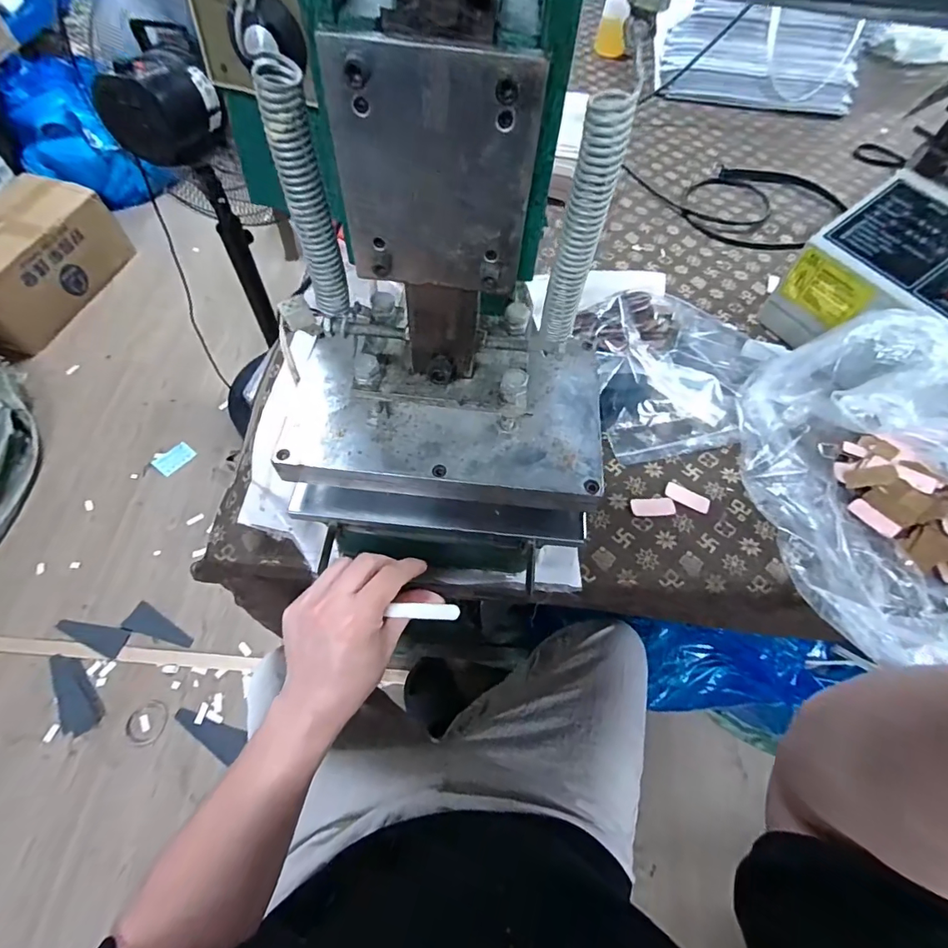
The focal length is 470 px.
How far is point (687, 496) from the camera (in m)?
0.557
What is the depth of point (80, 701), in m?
1.103
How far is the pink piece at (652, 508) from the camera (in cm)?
55.0
